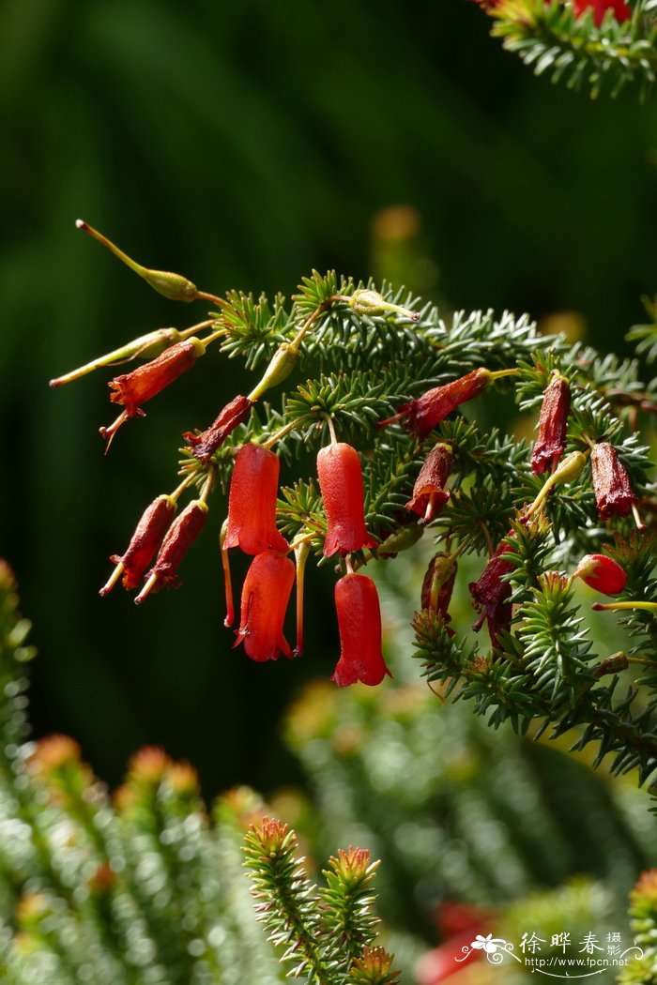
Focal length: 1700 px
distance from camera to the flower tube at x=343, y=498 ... 24.2 centimetres
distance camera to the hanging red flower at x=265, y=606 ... 24.8 centimetres
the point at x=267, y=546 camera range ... 24.9 centimetres
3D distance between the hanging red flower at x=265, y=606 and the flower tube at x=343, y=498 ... 2.0 centimetres
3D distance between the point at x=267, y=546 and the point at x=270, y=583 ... 0.5 centimetres
